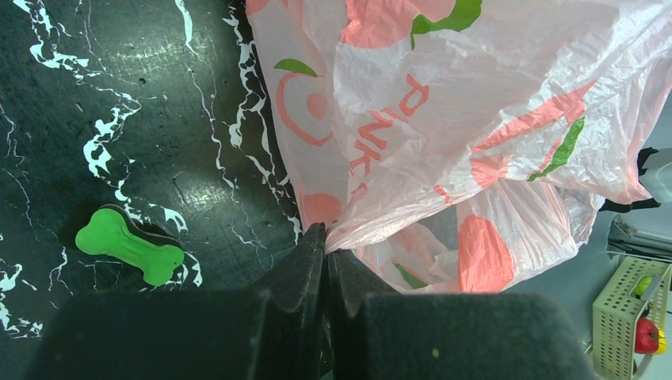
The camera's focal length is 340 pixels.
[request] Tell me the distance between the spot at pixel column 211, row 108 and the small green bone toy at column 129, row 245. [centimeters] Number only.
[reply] 12.6
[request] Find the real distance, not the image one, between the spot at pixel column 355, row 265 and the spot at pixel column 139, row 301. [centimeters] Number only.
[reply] 7.1
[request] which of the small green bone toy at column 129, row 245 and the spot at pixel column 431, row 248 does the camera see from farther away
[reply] small green bone toy at column 129, row 245
